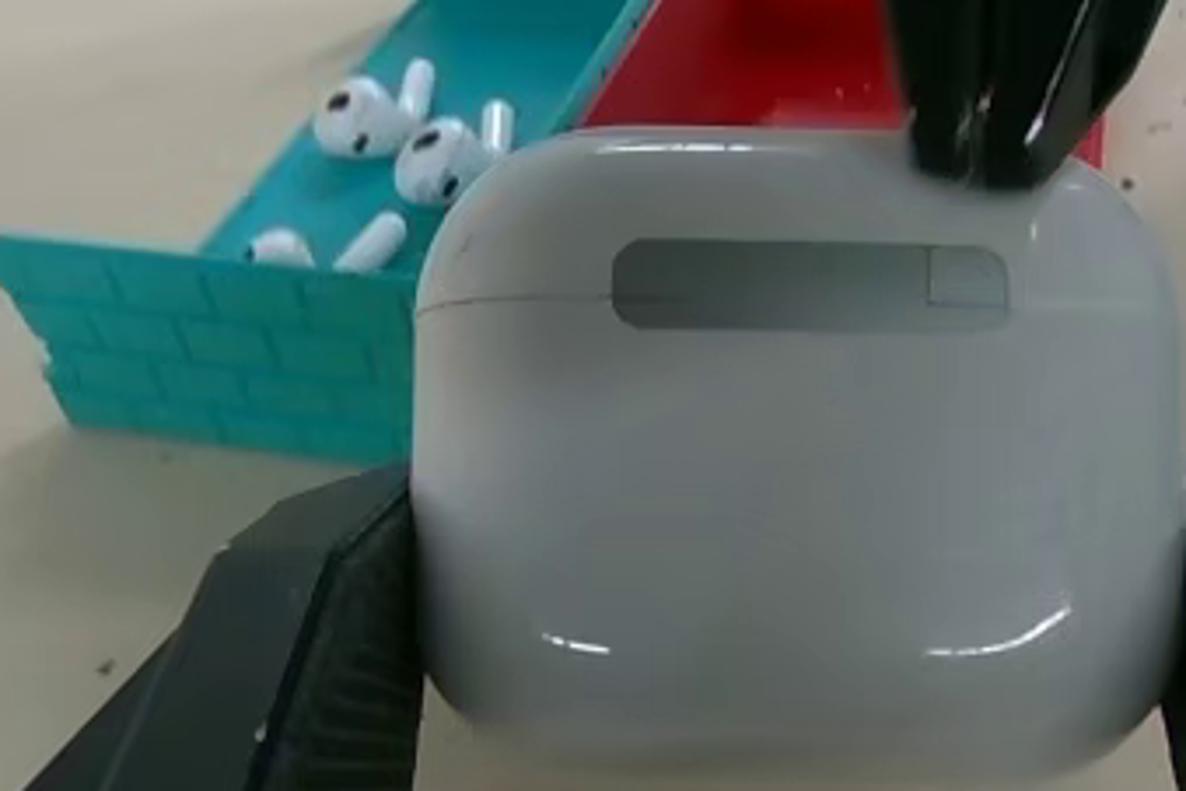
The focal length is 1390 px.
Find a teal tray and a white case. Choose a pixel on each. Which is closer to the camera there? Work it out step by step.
Teal tray: pixel (365, 176), depth ≈ 27.2 cm
White case: pixel (795, 456), depth ≈ 8.8 cm
Comparison: 8.8 < 27.2
Closer to the camera: white case
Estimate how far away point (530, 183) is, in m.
0.091
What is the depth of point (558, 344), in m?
0.089
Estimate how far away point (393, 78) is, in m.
0.304
